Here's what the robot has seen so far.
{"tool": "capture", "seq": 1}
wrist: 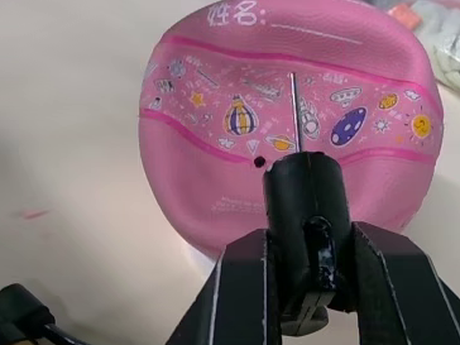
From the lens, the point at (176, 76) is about 277 mm away.
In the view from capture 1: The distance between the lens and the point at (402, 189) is 239 mm.
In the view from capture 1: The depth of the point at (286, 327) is 100 mm.
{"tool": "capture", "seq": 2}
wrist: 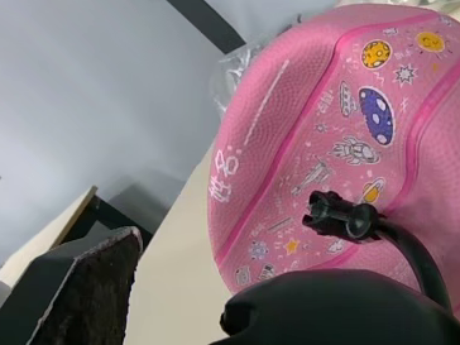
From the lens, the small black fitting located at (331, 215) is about 203 mm away.
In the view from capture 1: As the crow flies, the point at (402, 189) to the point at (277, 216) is 157 mm.
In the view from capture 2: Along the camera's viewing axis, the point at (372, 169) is 217 mm out.
